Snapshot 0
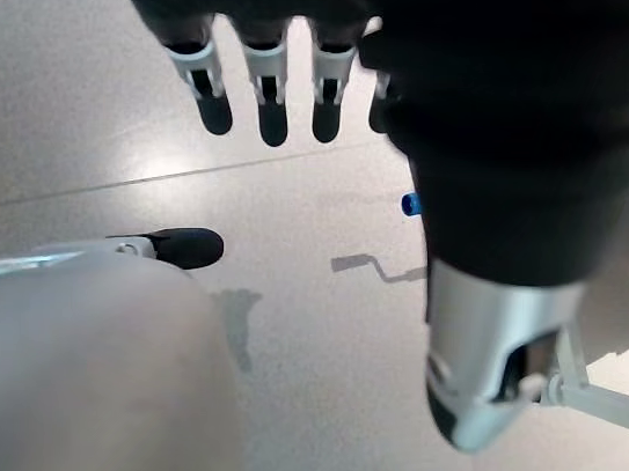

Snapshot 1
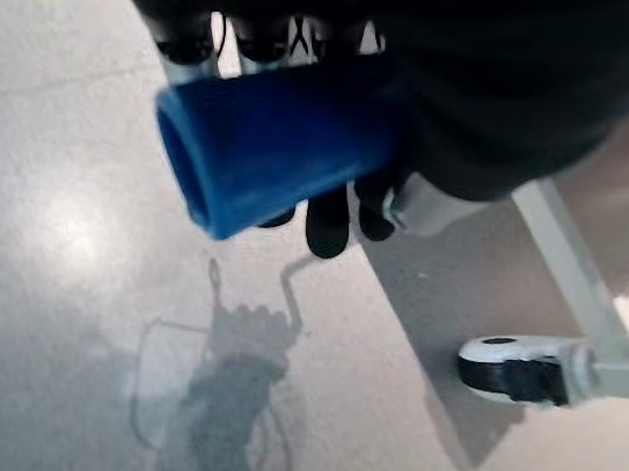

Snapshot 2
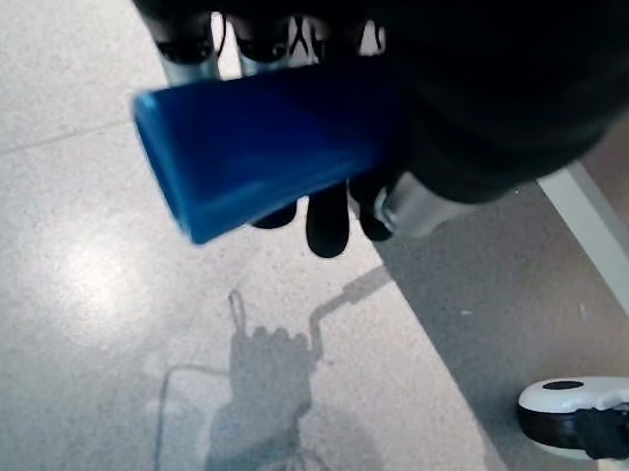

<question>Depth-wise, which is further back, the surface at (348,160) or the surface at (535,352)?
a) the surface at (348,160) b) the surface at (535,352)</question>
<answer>b)</answer>
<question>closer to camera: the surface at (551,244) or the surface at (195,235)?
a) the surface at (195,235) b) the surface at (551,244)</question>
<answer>a)</answer>
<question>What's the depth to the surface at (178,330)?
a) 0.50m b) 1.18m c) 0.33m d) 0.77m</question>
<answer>c)</answer>
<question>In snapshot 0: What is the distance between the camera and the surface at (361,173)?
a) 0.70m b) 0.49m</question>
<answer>a)</answer>
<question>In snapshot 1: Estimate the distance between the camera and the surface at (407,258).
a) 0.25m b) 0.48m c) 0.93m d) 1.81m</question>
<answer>b)</answer>
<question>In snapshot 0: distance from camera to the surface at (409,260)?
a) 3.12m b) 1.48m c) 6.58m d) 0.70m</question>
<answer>d)</answer>
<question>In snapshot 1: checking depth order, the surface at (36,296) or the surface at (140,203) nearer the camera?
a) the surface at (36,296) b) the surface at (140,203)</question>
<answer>a)</answer>
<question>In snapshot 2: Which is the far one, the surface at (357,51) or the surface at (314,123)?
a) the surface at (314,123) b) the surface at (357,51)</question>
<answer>b)</answer>
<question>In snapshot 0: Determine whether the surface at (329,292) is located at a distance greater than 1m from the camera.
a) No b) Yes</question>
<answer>a)</answer>
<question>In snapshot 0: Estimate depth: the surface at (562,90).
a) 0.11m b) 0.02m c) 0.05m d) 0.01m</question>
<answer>c)</answer>
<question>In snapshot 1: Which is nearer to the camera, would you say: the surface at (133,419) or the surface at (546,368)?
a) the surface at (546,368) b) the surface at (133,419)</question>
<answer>b)</answer>
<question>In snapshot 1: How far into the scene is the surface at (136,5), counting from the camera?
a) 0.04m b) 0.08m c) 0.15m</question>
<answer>b)</answer>
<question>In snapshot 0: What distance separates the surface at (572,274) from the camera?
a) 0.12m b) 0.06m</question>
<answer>b)</answer>
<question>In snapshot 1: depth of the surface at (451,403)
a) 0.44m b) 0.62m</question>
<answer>a)</answer>
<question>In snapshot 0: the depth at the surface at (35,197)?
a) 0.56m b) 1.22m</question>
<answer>a)</answer>
